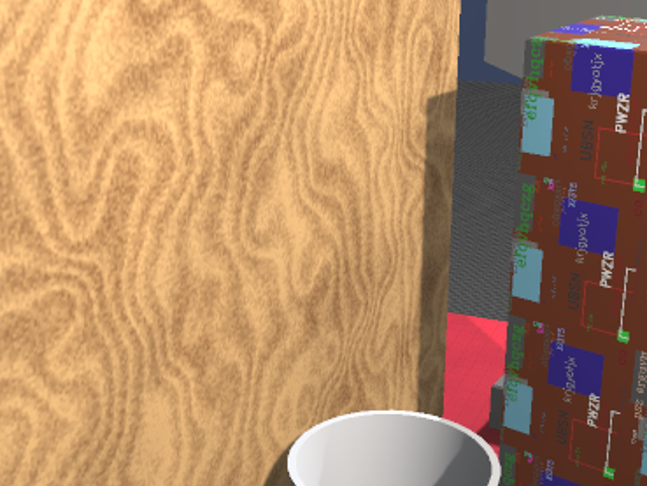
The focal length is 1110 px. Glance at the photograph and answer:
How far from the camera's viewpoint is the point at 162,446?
34.7cm

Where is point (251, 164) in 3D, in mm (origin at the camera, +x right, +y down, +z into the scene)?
(-24, -26, 364)

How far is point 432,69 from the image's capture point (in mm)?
474

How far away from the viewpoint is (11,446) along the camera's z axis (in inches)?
11.29

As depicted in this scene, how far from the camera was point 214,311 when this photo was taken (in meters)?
0.360

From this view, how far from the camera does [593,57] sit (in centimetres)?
40.5

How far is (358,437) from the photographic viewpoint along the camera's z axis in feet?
1.429

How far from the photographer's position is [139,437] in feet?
1.102

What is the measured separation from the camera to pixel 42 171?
0.279 m

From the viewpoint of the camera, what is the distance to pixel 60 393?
0.300 m

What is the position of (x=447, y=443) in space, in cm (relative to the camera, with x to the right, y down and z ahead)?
(4.8, 7.7, 42.9)
